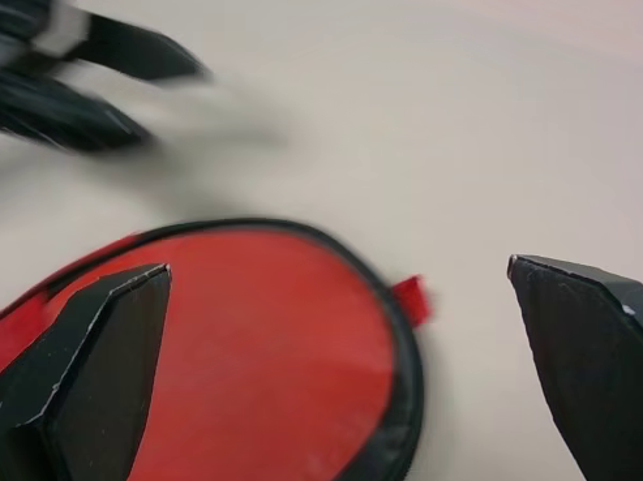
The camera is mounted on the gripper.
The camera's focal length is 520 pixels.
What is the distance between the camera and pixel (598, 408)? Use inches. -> About 3.1 inches.
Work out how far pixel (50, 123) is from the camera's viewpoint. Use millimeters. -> About 239 millimeters from the camera.
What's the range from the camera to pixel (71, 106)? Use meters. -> I'd estimate 0.240 meters.
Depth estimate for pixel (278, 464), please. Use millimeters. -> Pixel (278, 464) sits about 201 millimeters away.
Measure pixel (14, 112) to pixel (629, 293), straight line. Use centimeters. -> I'd say 26.0 centimeters.
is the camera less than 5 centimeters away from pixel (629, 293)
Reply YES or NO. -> NO
